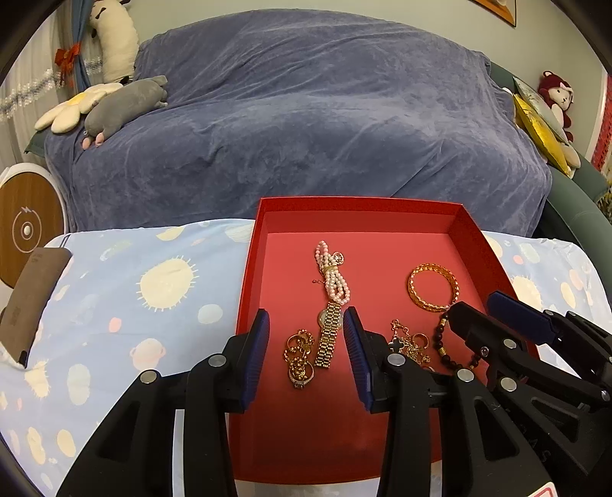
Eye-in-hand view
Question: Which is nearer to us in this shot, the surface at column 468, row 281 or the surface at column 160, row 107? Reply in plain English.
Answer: The surface at column 468, row 281 sits closer.

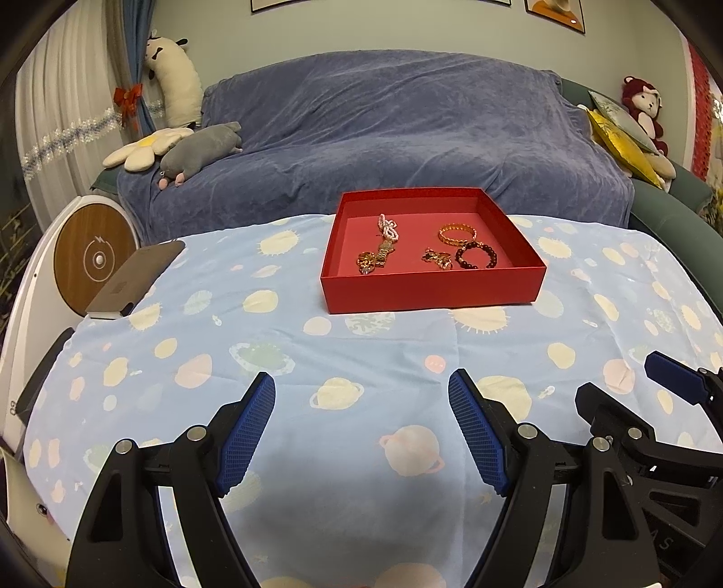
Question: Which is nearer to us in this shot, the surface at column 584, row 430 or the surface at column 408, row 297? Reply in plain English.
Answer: The surface at column 584, row 430 sits closer.

